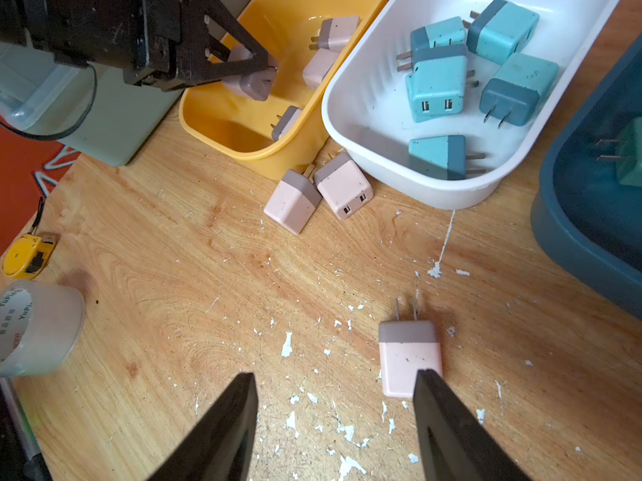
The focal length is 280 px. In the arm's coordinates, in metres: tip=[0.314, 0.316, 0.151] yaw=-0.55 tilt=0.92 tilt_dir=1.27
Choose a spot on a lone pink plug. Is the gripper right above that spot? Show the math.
Lone pink plug: pixel (408, 354)
Going straight down, the gripper lands at: (383, 372)
Offset right in the picture ~ 0.017 m
Offset up in the picture ~ 0.010 m
Picture right, in the arm's axes = (cos(yaw), sin(yaw)) = (cos(-0.55), sin(-0.55)) = (0.853, -0.523)
Picture up, in the arm's axes = (-sin(yaw), cos(yaw)) = (0.523, 0.853)
Move = offset right * picture right + offset up * picture up = 0.017 * (0.853, -0.523) + 0.010 * (0.523, 0.853) = (0.020, 0.000) m
Goal = tip + move = (0.314, 0.316) + (0.020, 0.000) = (0.334, 0.316) m
Distance to move = sqrt(0.020**2 + 0.000**2) = 0.02000 m
Lined up (within 0.02 m)? 0.02000 >= 0.02, so no
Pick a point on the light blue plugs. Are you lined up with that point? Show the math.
Light blue plugs: pixel (434, 83)
Going straight down, the gripper lands at: (383, 372)
Offset right in the picture ~ 0.059 m
Offset up in the picture ~ 0.198 m
Picture right, in the arm's axes = (cos(yaw), sin(yaw)) = (cos(-0.55), sin(-0.55)) = (0.853, -0.523)
Picture up, in the arm's axes = (-sin(yaw), cos(yaw)) = (0.523, 0.853)
Move = offset right * picture right + offset up * picture up = 0.059 * (0.853, -0.523) + 0.198 * (0.523, 0.853) = (0.154, 0.138) m
Goal = tip + move = (0.314, 0.316) + (0.154, 0.138) = (0.468, 0.454) m
Distance to move = sqrt(0.154**2 + 0.138**2) = 0.207 m
Lined up (within 0.02 m)? 0.207 >= 0.02, so no
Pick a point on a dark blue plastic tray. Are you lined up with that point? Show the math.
Dark blue plastic tray: pixel (589, 262)
Going straight down, the gripper lands at: (383, 372)
Offset right in the picture ~ 0.122 m
Offset up in the picture ~ 0.055 m
Picture right, in the arm's axes = (cos(yaw), sin(yaw)) = (cos(-0.55), sin(-0.55)) = (0.853, -0.523)
Picture up, in the arm's axes = (-sin(yaw), cos(yaw)) = (0.523, 0.853)
Move = offset right * picture right + offset up * picture up = 0.122 * (0.853, -0.523) + 0.055 * (0.523, 0.853) = (0.133, -0.017) m
Goal = tip + move = (0.314, 0.316) + (0.133, -0.017) = (0.447, 0.299) m
Distance to move = sqrt(0.133**2 + (-0.017)**2) = 0.134 m
Lined up (within 0.02 m)? 0.134 >= 0.02, so no
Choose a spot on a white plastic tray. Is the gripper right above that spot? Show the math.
White plastic tray: pixel (375, 128)
Going straight down, the gripper lands at: (383, 372)
Offset right in the picture ~ 0.002 m
Offset up in the picture ~ 0.213 m
Picture right, in the arm's axes = (cos(yaw), sin(yaw)) = (cos(-0.55), sin(-0.55)) = (0.853, -0.523)
Picture up, in the arm's axes = (-sin(yaw), cos(yaw)) = (0.523, 0.853)
Move = offset right * picture right + offset up * picture up = 0.002 * (0.853, -0.523) + 0.213 * (0.523, 0.853) = (0.113, 0.181) m
Goal = tip + move = (0.314, 0.316) + (0.113, 0.181) = (0.427, 0.497) m
Distance to move = sqrt(0.113**2 + 0.181**2) = 0.213 m
Lined up (within 0.02 m)? 0.213 >= 0.02, so no
